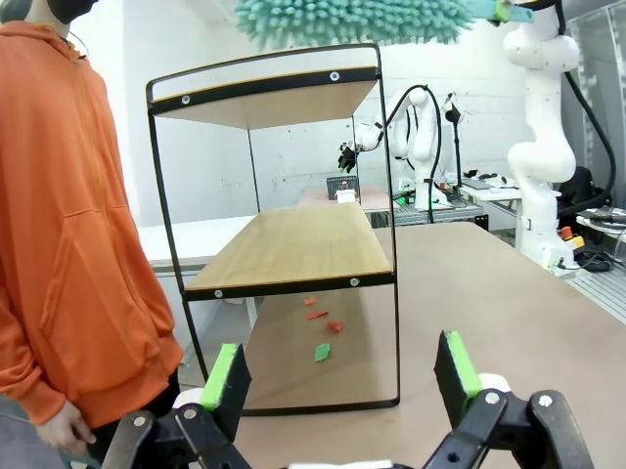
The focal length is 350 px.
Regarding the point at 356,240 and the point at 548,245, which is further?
the point at 548,245

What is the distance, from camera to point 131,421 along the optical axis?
8.6 cm

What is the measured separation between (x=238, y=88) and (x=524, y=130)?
4.062 m

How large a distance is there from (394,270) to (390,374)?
16.9cm

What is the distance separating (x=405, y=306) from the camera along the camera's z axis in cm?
58.5

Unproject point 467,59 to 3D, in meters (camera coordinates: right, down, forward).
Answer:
(1.633, -1.922, 3.182)

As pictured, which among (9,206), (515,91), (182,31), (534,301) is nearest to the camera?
(9,206)

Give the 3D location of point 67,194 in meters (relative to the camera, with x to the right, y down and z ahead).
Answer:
(-0.325, -0.059, 0.387)

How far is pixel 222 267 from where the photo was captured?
0.376 m

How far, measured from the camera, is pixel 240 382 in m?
0.125

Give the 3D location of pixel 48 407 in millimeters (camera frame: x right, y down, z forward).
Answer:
(-337, 214, 324)

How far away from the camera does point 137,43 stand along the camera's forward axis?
1.779 m

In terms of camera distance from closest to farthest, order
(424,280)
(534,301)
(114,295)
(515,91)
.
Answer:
(114,295)
(534,301)
(424,280)
(515,91)

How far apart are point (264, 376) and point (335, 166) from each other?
3.225 meters

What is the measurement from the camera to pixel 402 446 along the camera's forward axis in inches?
11.66

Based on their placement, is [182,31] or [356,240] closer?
[356,240]

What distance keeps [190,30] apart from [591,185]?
350.9cm

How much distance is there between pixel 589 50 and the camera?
7.281ft

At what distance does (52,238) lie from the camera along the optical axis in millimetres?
369

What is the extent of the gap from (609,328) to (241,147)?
348.0 cm

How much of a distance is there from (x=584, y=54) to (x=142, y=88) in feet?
12.308

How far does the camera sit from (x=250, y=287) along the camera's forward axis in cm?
31.9

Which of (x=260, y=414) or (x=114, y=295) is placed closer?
(x=260, y=414)
